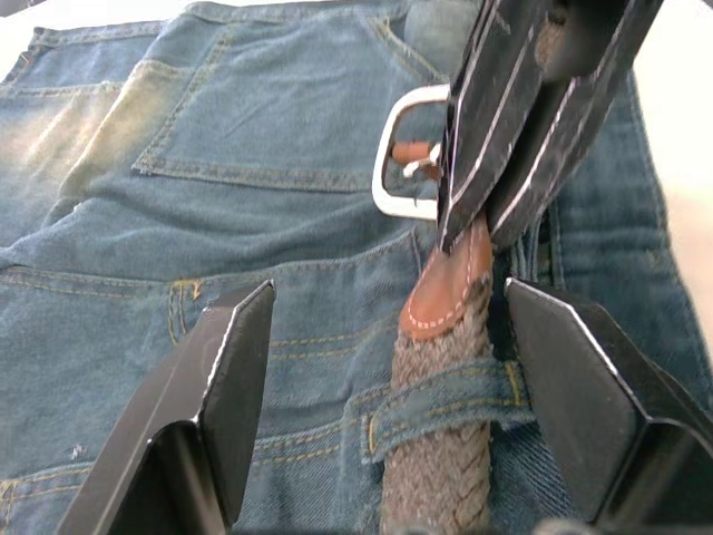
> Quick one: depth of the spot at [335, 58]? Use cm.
Somewhere near 27.9 cm.
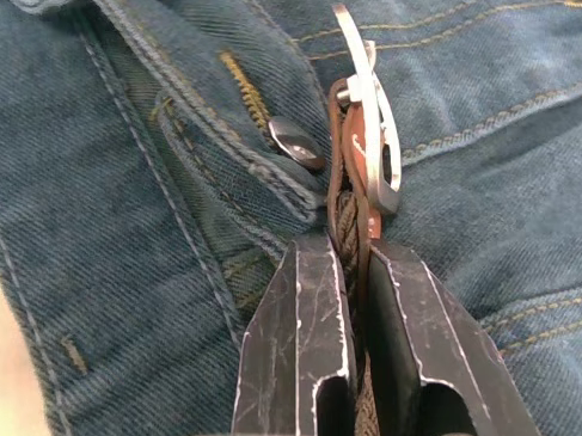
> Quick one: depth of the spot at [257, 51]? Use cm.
Somewhere near 12.1 cm.
